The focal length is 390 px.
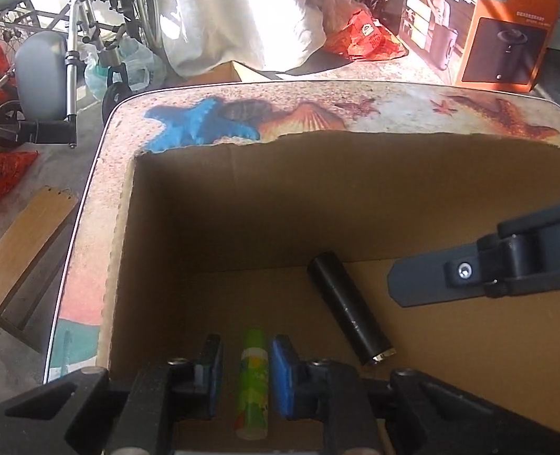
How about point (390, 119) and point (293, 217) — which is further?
point (390, 119)

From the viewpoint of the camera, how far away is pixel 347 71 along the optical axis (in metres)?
1.282

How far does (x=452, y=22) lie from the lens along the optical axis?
1152mm

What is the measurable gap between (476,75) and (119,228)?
1.453m

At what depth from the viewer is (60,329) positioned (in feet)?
0.800

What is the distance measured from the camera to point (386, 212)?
23.5 centimetres

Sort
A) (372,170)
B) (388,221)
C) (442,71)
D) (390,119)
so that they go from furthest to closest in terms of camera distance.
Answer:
(442,71), (390,119), (388,221), (372,170)

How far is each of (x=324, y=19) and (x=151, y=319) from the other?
4.479 ft

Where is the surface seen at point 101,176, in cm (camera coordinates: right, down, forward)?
(-16.2, -4.9, 33.2)

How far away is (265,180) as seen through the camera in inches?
8.10

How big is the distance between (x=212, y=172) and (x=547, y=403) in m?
0.277

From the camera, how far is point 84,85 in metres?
1.268

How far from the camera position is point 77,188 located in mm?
992

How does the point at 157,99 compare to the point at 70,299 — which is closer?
the point at 70,299

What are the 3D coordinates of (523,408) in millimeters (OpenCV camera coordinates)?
(174, 121, 214)

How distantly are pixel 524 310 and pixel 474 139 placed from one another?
0.152 m

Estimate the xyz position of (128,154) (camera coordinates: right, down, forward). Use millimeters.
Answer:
(-142, -71, 349)

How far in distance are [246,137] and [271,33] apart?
927 mm

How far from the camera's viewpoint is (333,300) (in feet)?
0.808

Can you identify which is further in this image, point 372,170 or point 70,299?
point 70,299

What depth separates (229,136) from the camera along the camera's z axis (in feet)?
1.190

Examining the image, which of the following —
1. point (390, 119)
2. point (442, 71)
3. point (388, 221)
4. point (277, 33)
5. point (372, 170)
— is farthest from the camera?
point (442, 71)

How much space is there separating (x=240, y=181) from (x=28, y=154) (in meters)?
1.165
